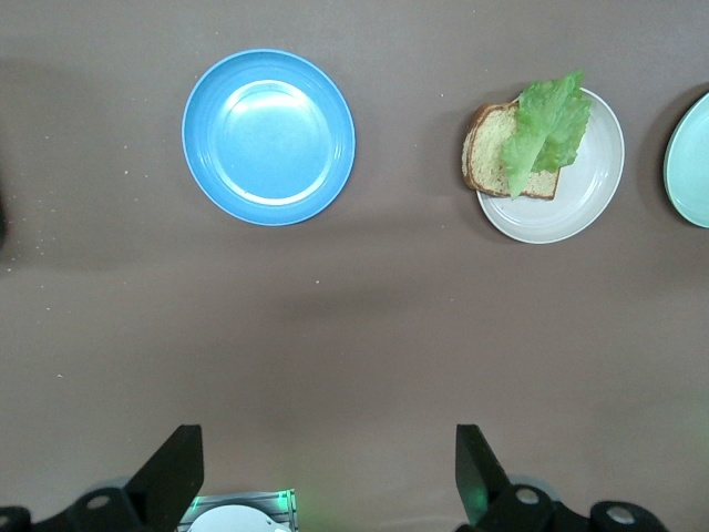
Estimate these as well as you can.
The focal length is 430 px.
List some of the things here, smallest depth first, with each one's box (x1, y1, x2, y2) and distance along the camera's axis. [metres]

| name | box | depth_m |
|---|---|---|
| green lettuce leaf | [502, 70, 590, 198] | 0.492 |
| bread slice | [462, 102, 559, 200] | 0.493 |
| blue plate | [183, 49, 356, 226] | 0.514 |
| white plate | [477, 89, 625, 244] | 0.572 |

